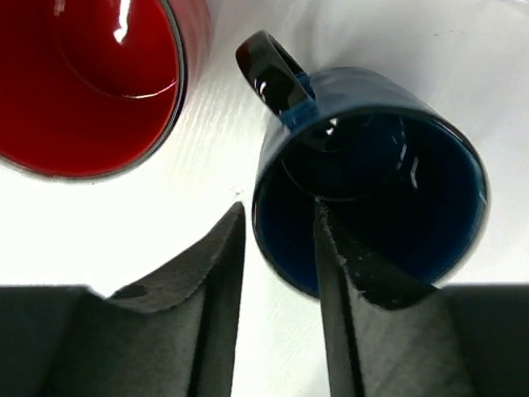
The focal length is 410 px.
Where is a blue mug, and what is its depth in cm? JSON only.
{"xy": [354, 144], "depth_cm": 22.7}
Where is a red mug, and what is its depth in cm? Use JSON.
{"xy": [80, 27], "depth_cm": 20.2}
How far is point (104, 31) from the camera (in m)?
0.204
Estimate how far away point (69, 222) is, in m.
0.253
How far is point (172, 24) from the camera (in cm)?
12.7
